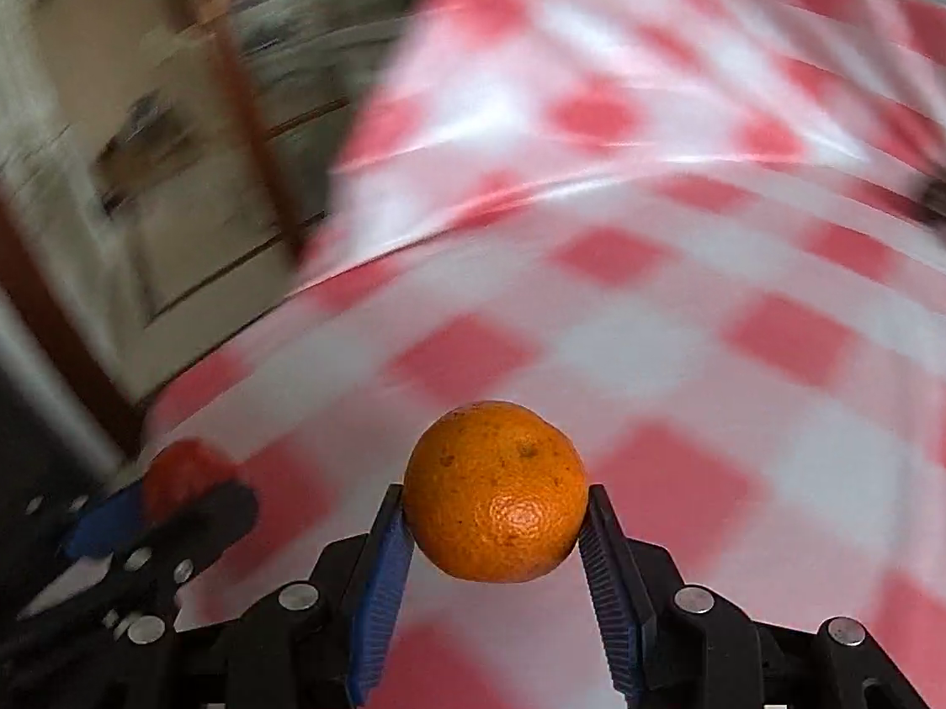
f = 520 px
Q: Say which is nearer to the lens: the orange at (x=494, y=484) or the large tomato at (x=186, y=469).
A) the large tomato
B) the orange
A: B)
Q: Width of the orange at (x=494, y=484) please.
A) 19 millimeters
B) 9 millimeters
C) 39 millimeters
A: C)
